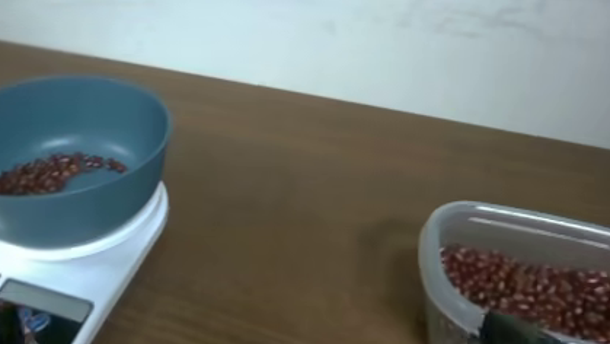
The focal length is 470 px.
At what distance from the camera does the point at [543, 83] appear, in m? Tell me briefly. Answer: The point at [543, 83] appears at a camera distance of 0.60 meters.
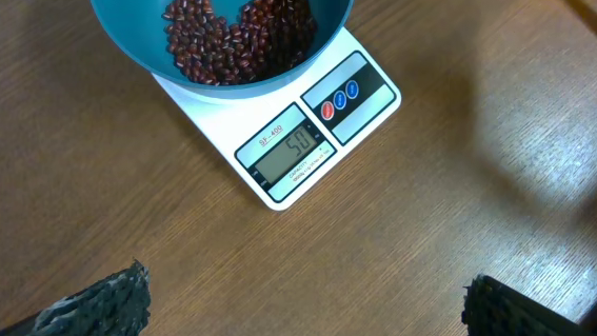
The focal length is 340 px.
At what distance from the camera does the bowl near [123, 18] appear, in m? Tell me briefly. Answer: The bowl near [123, 18] appears at a camera distance of 0.24 meters.
